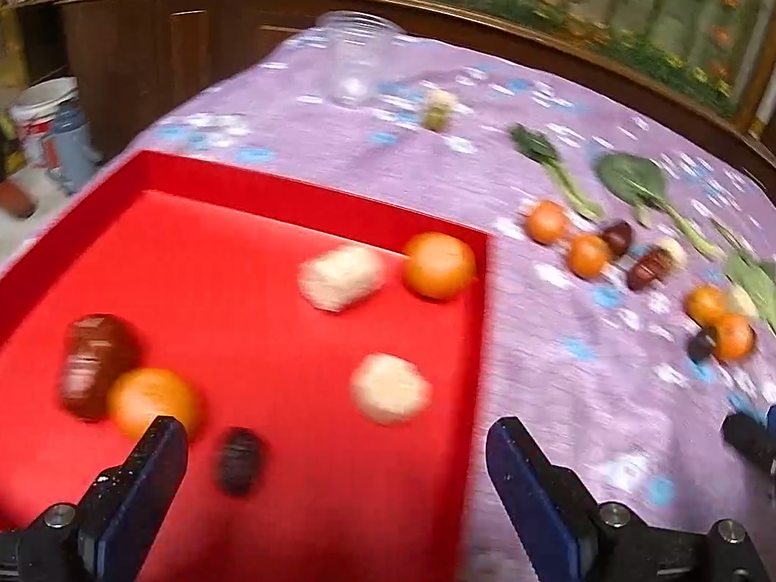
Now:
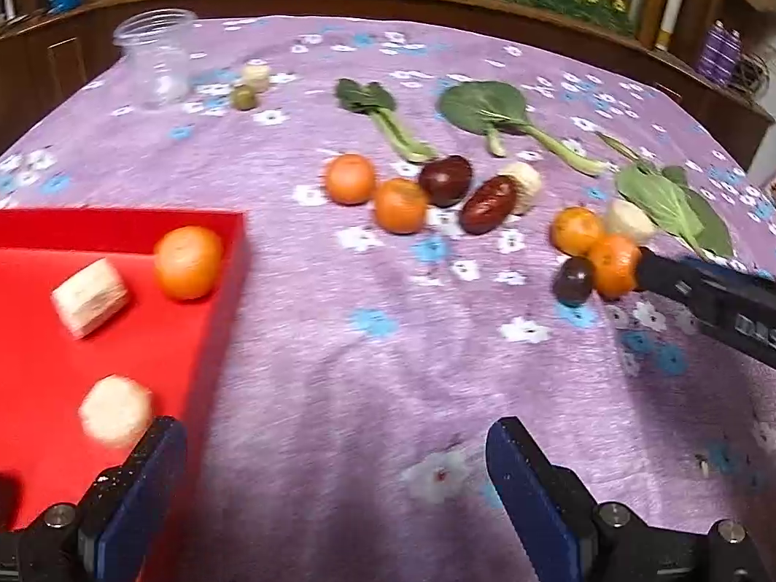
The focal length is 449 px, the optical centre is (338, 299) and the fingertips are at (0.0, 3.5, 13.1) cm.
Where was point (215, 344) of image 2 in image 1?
[483, 343]
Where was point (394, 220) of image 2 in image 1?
[585, 267]
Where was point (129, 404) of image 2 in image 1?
[411, 384]
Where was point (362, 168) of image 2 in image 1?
[558, 215]
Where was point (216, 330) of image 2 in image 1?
[481, 333]
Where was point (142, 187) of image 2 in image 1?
[362, 183]
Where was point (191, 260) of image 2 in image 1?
[456, 266]
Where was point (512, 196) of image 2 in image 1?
[667, 267]
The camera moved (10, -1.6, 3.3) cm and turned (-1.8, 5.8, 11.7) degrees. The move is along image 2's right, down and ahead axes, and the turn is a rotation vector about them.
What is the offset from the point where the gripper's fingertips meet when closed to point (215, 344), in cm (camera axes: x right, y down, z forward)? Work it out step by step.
In image 1: (483, 343)
Lens distortion: small
With the camera's turn undone = (483, 343) rotated by (1.8, -5.8, -11.7) degrees = (439, 303)
Parallax in x = 439 − 215 = 224 px
Pixels from centre = 439 − 338 = 101 px
Depth = (focal length × move right − pixels from centre × move ahead) / parallax = (449 × 10 − 101 × 3.3) / 224 = (4490 − 333.3) / 224 = 4156.7 / 224 = 18.6 cm
Right of the camera = (x − centre x) × depth / focal length = (215 − 338) × 18.6 / 449 = -5.1 cm
Down from the camera = (y − centre y) × depth / focal length = (344 − 299) × 18.6 / 449 = 1.9 cm
Offset = (right, down, depth) − fingertips = (-5.1, 1.9, 18.6) − (0.0, 3.5, 13.1) = (-5.1, -1.6, 5.5) cm
Between the fingers? no
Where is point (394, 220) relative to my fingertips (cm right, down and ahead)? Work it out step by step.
In image 1: (585, 267)
Lens distortion: too large to triangulate
Depth by eye ≈ 25.3 cm
Right of the camera ≈ 3.2 cm
Down from the camera ≈ -4.6 cm
Offset = (right, down, depth) − fingertips = (3.2, -4.6, 25.3) − (0.0, 3.5, 13.1) = (3.2, -8.1, 12.2) cm
Between the fingers? no
